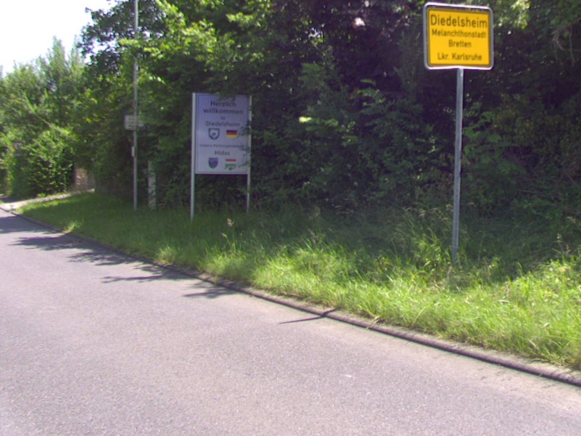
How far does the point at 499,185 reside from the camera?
7649 mm

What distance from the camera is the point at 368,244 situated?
8.23 meters

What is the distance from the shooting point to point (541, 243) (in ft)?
22.1

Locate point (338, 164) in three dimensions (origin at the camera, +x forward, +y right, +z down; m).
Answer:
(9.43, 0.76, -0.81)

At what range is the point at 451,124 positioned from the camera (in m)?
9.61

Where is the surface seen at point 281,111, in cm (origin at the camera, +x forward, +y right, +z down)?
(1188, -17, -203)

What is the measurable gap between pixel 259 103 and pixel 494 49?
594cm

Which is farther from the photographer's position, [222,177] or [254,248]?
[222,177]

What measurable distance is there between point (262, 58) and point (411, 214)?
4053 millimetres

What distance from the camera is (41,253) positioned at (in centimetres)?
1168

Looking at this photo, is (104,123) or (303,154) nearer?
(303,154)

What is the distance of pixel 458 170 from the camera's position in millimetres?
9204

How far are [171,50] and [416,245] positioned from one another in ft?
24.1

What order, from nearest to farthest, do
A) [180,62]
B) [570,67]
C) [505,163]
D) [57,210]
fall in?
[505,163] → [570,67] → [180,62] → [57,210]

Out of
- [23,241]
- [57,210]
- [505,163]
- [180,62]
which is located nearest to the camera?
[505,163]

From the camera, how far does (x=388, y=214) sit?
28.3ft

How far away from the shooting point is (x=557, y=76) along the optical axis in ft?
29.0

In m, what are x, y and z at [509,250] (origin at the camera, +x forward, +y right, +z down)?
(6.87, 2.53, 0.38)

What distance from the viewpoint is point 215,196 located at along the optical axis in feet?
41.5

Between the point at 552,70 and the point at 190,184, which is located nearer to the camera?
the point at 552,70

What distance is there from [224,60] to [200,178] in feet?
12.4

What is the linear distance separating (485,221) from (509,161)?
0.81m

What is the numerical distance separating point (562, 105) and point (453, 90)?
182 cm
